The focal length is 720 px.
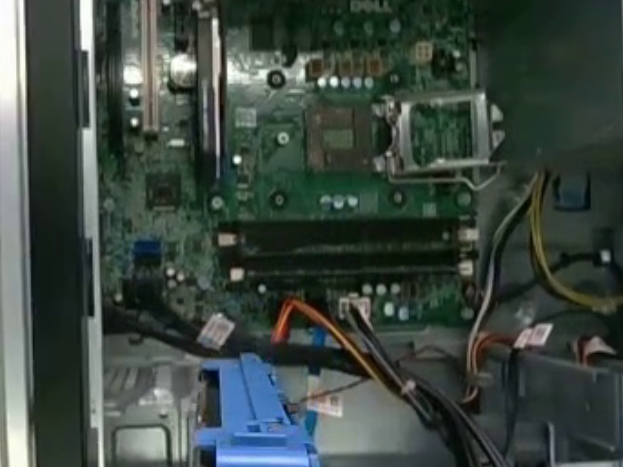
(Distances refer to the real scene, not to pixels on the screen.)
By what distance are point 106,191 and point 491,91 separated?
24.5 cm

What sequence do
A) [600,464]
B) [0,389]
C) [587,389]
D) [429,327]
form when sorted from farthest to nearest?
1. [429,327]
2. [0,389]
3. [587,389]
4. [600,464]

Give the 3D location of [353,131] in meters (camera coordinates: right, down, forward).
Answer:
(0.025, -0.063, 0.461)

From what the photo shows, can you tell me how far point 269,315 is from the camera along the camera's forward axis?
0.44 m

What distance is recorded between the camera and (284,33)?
0.46 meters

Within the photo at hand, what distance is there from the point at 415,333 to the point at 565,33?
19.4cm

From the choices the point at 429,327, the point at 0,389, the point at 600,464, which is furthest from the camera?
the point at 429,327

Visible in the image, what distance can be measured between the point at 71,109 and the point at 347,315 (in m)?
0.21

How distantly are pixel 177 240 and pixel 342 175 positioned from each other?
11.1 cm

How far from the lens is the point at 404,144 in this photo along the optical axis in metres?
0.46

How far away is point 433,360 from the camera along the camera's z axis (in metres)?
0.47

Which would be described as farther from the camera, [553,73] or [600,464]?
[553,73]

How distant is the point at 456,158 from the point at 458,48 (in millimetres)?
75

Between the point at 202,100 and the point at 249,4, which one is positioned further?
the point at 249,4

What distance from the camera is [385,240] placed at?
0.46 meters

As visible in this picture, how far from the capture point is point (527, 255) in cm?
49.0

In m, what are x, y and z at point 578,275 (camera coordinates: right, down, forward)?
(0.172, 0.028, 0.497)

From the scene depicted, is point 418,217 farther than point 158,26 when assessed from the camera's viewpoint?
Yes

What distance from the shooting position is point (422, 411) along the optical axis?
0.40 meters

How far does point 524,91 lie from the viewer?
430 mm

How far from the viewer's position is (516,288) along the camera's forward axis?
48.7cm

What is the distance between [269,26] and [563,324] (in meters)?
0.26

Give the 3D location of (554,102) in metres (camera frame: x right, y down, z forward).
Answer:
(0.125, -0.068, 0.398)
